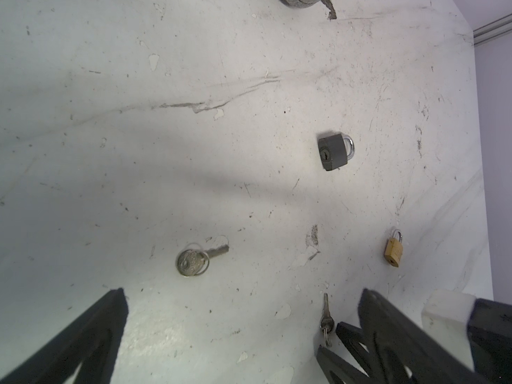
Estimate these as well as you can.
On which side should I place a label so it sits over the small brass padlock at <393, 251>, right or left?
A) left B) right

B) right

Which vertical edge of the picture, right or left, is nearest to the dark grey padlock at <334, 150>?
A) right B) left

A) right

